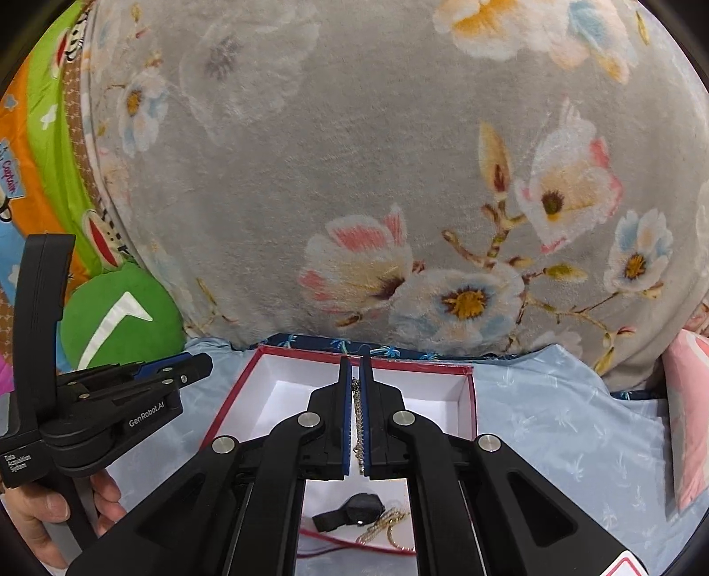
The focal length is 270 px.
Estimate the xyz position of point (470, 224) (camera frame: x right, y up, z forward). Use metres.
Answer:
(0.143, 0.092, 0.315)

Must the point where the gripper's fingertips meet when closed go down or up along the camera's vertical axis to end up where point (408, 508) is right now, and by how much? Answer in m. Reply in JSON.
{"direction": "down", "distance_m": 0.236}

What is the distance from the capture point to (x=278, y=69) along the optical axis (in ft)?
0.73

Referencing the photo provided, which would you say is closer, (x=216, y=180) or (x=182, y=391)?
(x=216, y=180)

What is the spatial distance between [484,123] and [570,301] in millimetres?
305

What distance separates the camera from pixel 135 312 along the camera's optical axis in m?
0.50

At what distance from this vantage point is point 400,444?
72 millimetres

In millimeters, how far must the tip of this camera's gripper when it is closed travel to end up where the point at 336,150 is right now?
258

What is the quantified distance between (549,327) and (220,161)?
1.903 feet

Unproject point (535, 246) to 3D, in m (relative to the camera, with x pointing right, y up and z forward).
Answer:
(0.240, 0.069, 0.308)

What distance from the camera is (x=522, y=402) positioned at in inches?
14.54

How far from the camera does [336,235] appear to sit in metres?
0.36

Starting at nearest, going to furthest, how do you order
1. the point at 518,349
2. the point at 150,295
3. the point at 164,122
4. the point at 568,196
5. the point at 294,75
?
the point at 294,75, the point at 568,196, the point at 164,122, the point at 518,349, the point at 150,295

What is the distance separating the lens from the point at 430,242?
0.35m

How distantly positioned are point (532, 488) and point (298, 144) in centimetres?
35.0

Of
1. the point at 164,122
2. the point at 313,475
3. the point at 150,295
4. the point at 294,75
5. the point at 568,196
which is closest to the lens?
the point at 313,475

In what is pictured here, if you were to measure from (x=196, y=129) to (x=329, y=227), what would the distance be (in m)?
0.25

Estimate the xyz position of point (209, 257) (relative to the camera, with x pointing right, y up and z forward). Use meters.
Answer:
(-0.262, 0.073, 0.438)

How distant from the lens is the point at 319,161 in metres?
0.29

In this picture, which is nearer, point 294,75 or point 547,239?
point 294,75

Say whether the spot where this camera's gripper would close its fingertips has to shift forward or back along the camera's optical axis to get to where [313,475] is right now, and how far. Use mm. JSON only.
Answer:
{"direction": "back", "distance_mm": 62}

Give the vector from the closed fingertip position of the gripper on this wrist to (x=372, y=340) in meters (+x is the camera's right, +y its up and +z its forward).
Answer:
(0.030, -0.043, 0.375)

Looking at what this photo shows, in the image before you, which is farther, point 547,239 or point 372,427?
point 547,239

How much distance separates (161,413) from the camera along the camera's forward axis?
9.7cm

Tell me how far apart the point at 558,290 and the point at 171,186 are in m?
0.65

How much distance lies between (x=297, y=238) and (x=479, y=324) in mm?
315

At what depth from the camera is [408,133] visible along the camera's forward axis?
0.844 feet
